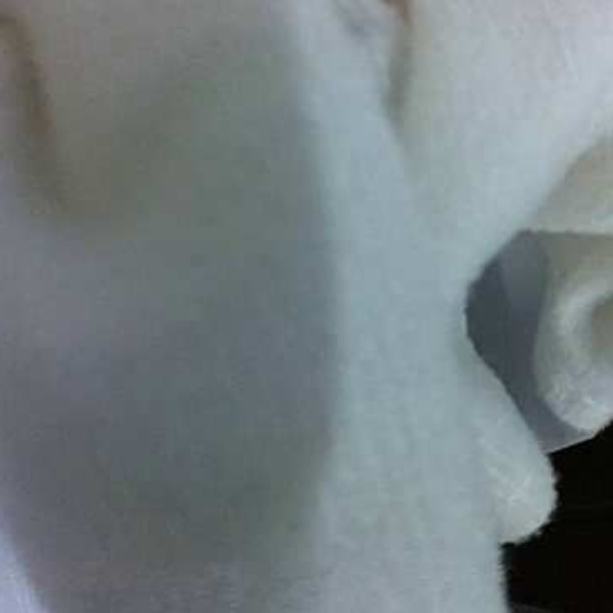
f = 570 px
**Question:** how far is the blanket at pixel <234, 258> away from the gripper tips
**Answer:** 2.7 in.

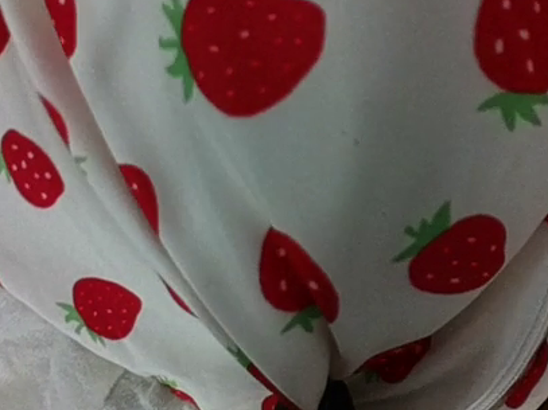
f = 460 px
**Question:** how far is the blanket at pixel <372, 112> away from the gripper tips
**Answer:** 2.5 in.

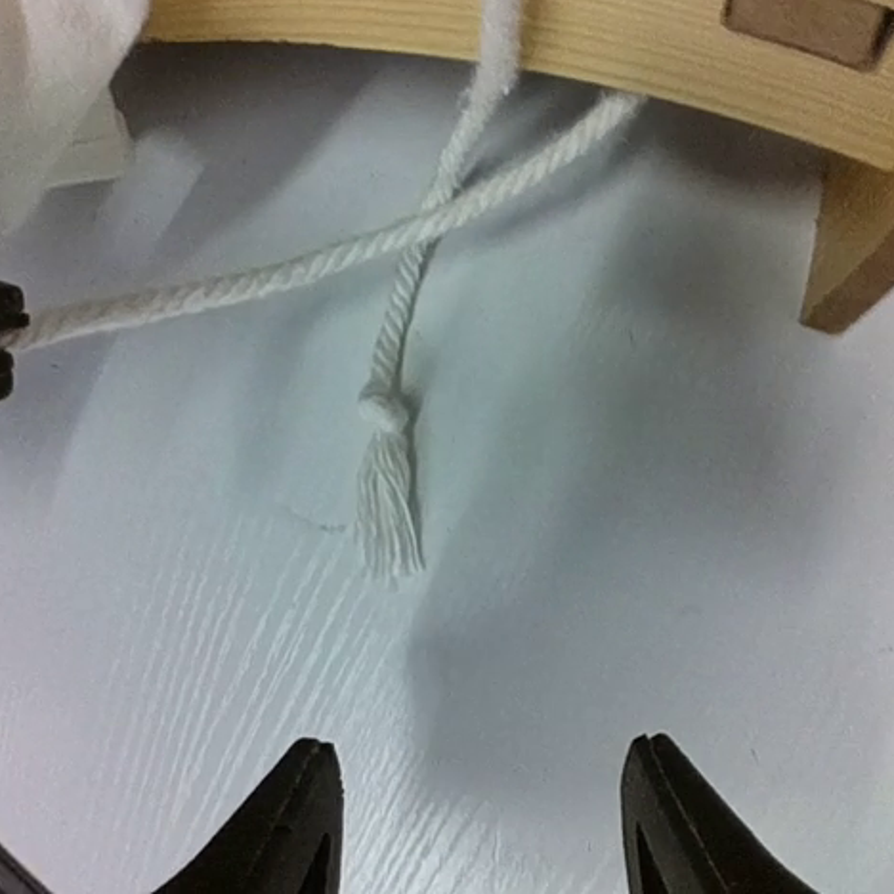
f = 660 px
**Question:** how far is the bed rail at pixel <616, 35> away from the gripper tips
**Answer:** 4.4 in.

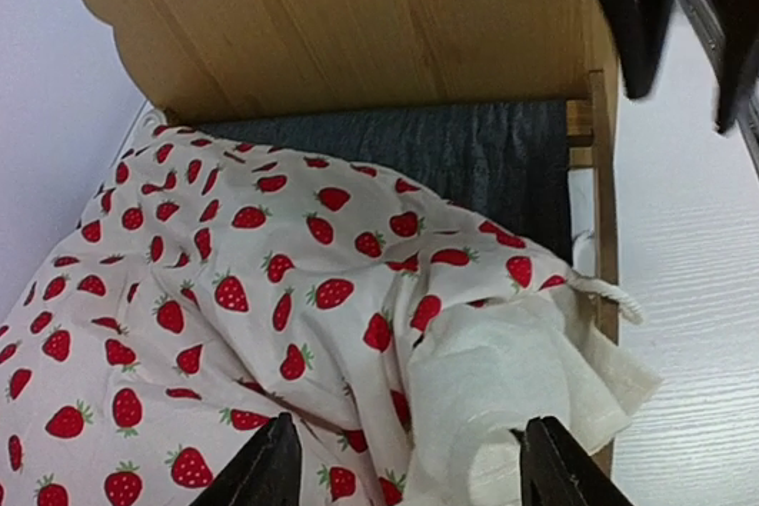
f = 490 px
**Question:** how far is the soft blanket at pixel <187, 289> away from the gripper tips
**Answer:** 7.0 in.

